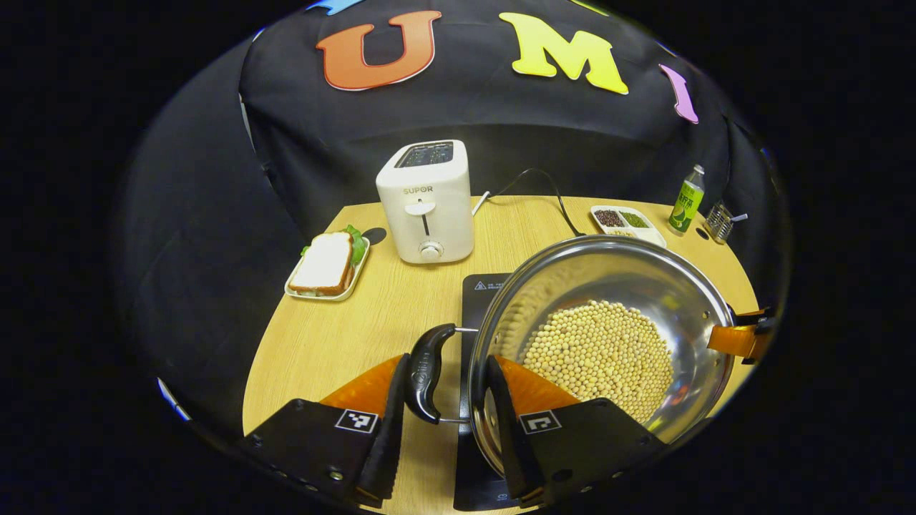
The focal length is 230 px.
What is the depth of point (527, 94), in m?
0.354
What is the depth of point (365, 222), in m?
0.441
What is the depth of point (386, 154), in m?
0.452
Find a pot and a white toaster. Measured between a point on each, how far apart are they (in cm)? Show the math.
Pot: pixel (599, 267), depth ≈ 19.1 cm
White toaster: pixel (424, 179), depth ≈ 23.7 cm
Gap across the image ≈ 20.5 cm
Depth gap = 23.7 − 19.1 = 4.6 cm
Total distance = √(gap across the image² + depth gap²) = √(20.5² + 4.6²) = 21.0 cm
